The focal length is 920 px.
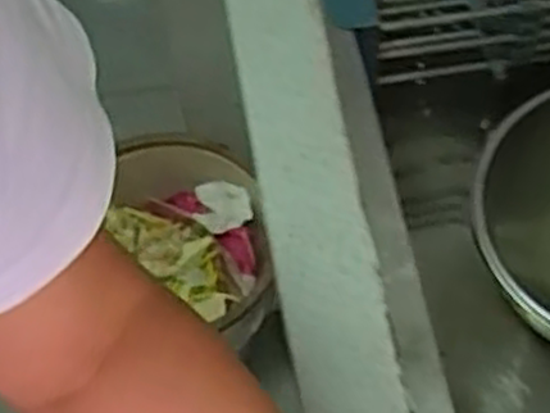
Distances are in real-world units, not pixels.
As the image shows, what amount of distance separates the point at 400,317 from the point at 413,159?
363mm

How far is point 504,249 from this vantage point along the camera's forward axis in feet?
2.40

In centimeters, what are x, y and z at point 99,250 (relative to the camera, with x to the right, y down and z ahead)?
(-6.6, 1.7, 36.0)

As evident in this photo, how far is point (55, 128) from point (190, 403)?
5.69 inches

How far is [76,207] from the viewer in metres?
0.29

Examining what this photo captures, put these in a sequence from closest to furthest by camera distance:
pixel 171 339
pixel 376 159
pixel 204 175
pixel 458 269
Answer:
pixel 171 339, pixel 376 159, pixel 458 269, pixel 204 175

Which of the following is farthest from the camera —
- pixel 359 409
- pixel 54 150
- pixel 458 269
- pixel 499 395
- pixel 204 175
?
pixel 204 175

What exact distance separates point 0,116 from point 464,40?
57.4cm

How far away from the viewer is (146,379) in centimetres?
37.4

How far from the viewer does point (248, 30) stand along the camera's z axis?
69.4cm

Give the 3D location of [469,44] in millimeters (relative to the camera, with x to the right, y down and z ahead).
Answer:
(162, -135, 761)

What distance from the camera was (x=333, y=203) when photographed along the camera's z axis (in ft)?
2.05

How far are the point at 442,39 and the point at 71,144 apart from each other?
0.53m

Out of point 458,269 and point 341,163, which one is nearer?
point 341,163

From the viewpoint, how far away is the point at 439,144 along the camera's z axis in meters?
0.90

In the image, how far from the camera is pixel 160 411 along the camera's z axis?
375 mm

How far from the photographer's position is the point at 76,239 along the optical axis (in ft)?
0.98

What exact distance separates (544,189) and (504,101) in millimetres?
97

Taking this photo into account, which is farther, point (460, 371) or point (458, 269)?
point (458, 269)

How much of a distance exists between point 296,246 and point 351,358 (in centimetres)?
9.1

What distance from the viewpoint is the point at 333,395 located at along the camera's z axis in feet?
1.80

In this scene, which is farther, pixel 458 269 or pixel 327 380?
pixel 458 269

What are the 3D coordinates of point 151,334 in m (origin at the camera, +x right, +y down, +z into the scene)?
(-0.049, 0.052, 0.376)
